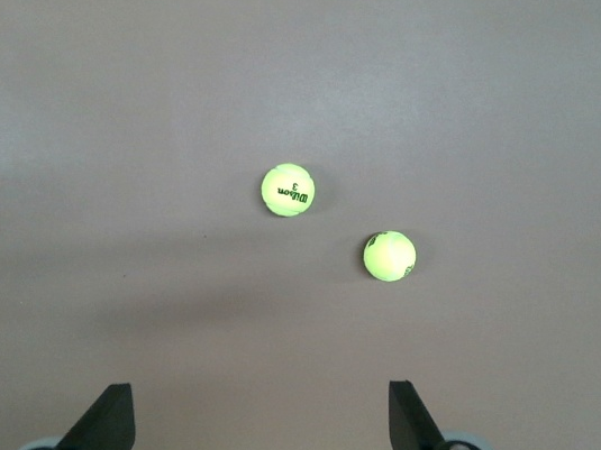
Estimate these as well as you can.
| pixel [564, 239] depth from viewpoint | 63.6 cm |
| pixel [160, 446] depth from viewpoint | 65.5 cm |
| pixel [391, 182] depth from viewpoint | 61.3 cm |
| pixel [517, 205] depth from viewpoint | 62.6 cm |
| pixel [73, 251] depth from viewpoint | 60.5 cm |
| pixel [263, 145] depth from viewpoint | 59.7 cm |
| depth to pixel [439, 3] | 58.1 cm |
